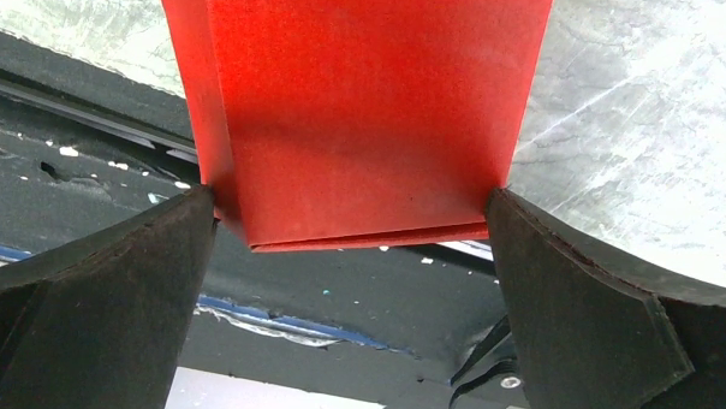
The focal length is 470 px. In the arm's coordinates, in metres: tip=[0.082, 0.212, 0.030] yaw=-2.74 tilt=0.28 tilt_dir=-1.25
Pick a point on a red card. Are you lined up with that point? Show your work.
Red card: at (356, 1)
Going straight down, the gripper lands at: (350, 199)
Gap right in the image ≈ 0.003 m
Gap up in the image ≈ 0.065 m
Image right, in the arm's axes = (cos(yaw), sin(yaw)) = (cos(-2.74), sin(-2.74)) = (-0.920, -0.391)
Image up, in the arm's axes = (-sin(yaw), cos(yaw)) = (0.391, -0.920)
Move = gap right × image right + gap up × image up = 0.003 × (-0.920, -0.391) + 0.065 × (0.391, -0.920) = (0.023, -0.061) m
Goal = tip + move = (0.082, 0.212) + (0.023, -0.061) = (0.105, 0.151) m
Length of the move = √(0.023² + (-0.061)²) = 0.065 m
Lined up (within 0.02 m)? 0.065 ≥ 0.02, so no
